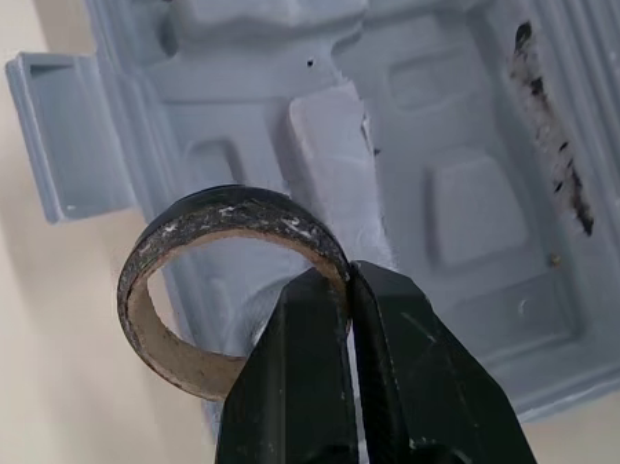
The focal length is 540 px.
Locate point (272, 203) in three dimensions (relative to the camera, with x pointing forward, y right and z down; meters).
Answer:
(0.085, -0.006, -0.004)

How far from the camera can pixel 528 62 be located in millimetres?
151

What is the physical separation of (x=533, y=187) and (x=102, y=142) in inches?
4.48

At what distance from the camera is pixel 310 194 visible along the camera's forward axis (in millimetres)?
144

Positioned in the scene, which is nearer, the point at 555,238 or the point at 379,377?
the point at 379,377

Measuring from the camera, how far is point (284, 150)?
0.144 metres

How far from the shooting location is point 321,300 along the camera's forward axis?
0.267ft

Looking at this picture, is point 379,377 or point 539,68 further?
point 539,68

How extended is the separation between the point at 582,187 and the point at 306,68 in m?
0.081

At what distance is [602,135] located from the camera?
14.5 cm

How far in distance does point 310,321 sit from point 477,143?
95 mm

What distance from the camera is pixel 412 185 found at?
0.148m

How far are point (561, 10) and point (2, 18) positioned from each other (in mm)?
151

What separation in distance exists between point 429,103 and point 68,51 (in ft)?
0.327

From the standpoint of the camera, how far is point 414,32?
151 millimetres

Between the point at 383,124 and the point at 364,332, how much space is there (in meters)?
0.081

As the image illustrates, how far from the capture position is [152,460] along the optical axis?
144 mm

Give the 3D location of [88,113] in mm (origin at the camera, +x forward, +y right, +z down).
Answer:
(131, -53, -29)

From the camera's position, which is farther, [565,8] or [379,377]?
[565,8]

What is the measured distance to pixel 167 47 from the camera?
0.140 metres

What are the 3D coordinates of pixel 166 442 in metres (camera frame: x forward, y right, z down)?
(0.144, -0.038, 0.056)
